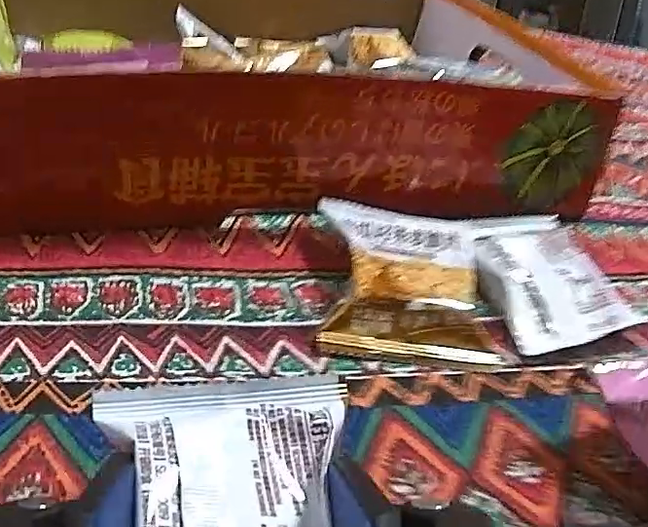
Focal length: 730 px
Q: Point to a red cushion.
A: I don't see the red cushion anywhere in the frame.
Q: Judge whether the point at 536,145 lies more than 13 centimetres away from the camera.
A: yes
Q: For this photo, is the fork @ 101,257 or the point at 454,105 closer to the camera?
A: I don't see a fork.
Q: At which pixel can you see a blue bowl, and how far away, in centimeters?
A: I can't find the blue bowl in this picture.
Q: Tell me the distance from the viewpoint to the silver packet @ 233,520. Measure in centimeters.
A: The camera is 13.6 centimetres from the silver packet @ 233,520.
